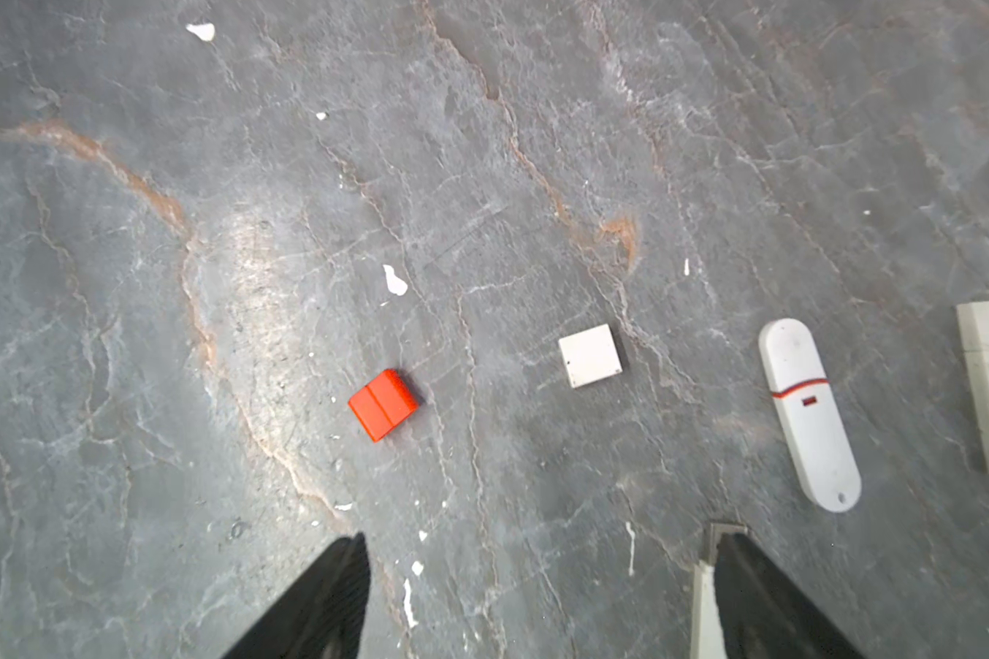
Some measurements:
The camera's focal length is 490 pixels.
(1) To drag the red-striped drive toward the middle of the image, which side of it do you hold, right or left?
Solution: left
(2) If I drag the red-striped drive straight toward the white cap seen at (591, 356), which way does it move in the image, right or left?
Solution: left
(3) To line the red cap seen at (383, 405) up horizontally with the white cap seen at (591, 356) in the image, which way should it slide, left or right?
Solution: right
